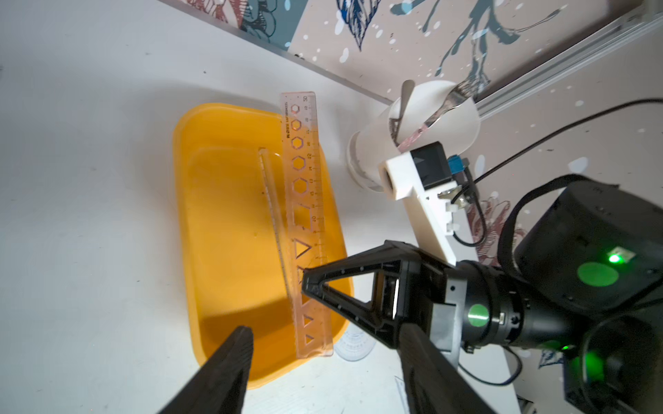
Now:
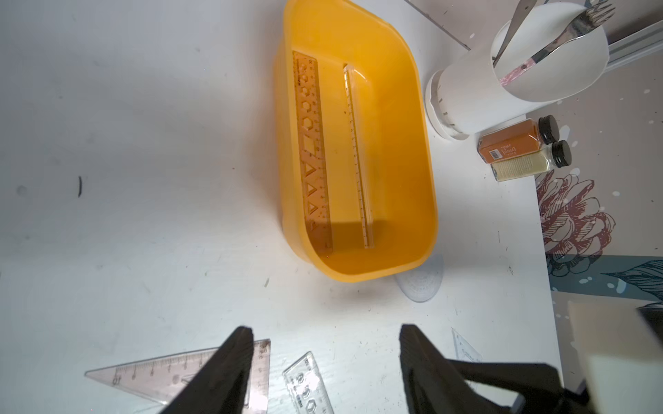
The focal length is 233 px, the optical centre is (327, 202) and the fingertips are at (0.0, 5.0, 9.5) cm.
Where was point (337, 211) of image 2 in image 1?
[259, 294]
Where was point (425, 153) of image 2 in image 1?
[337, 224]
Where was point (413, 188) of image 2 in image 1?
[330, 258]
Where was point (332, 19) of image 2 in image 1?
[233, 122]
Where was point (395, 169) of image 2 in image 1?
[315, 240]
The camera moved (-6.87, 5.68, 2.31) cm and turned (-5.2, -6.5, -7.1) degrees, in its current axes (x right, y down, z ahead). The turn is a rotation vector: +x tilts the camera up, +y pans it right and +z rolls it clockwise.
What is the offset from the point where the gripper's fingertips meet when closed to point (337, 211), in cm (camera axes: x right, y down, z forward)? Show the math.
In image 1: (259, 294)
Lens distortion: small
With the camera's turn undone = (259, 294) rotated by (5.2, 6.5, 7.1) degrees = (279, 261)
Shift in x = 279 - 337 = -58 px
Pixels from centre = 279 - 327 = -48 px
Depth = (focal length × move right - pixels from centre × move ahead) / shift = (233 × (-6.87) - (-48) × 2.31) / (-58) = (-1600.71 - (-110.88)) / (-58) = -1489.83 / (-58) = 25.7 cm
Right of the camera = (x - centre x) × depth / focal length = (337 - 327) × 25.7 / 233 = 1.1 cm
Down from the camera = (y - centre y) × depth / focal length = (211 - 202) × 25.7 / 233 = 1.0 cm
Offset = (right, down, depth) - fingertips = (1.1, 1.0, 25.7) - (0.0, 5.0, 9.5) = (1.1, -4.0, 16.2) cm
Between the fingers? no
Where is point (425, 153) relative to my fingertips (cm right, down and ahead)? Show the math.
In image 1: (337, 224)
Lens distortion: small
With the camera's turn undone = (337, 224) rotated by (5.2, 6.5, 7.1) degrees = (362, 206)
Shift in x = 362 - 425 = -63 px
Pixels from centre = 362 - 327 = 35 px
Depth = (focal length × move right - pixels from centre × move ahead) / shift = (233 × (-6.87) - 35 × 2.31) / (-63) = (-1600.71 - 80.85) / (-63) = -1681.56 / (-63) = 26.7 cm
Right of the camera ≈ 11.2 cm
Down from the camera ≈ -5.3 cm
Offset = (right, down, depth) - fingertips = (11.2, -5.3, 26.7) - (0.0, 5.0, 9.5) = (11.2, -10.3, 17.2) cm
Between the fingers? no
